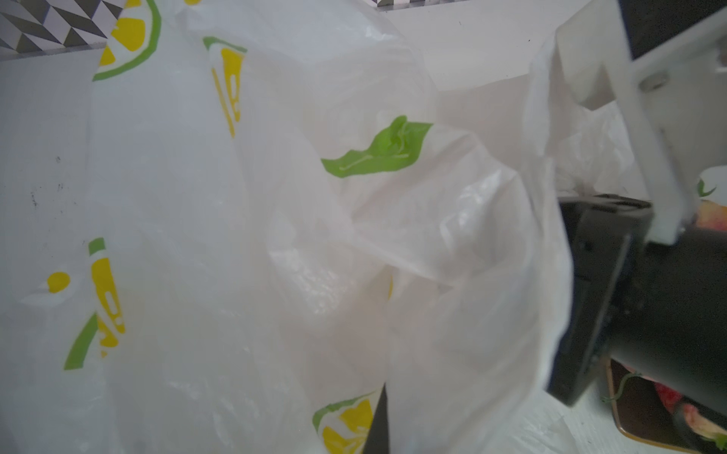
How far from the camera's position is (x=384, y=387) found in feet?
0.275

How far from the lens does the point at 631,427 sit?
0.656ft

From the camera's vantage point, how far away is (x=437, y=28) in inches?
14.02

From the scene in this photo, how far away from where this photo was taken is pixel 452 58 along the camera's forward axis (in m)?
0.335

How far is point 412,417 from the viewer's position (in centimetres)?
7.3

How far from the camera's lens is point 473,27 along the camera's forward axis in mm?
363

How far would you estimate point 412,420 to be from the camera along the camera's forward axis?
72mm
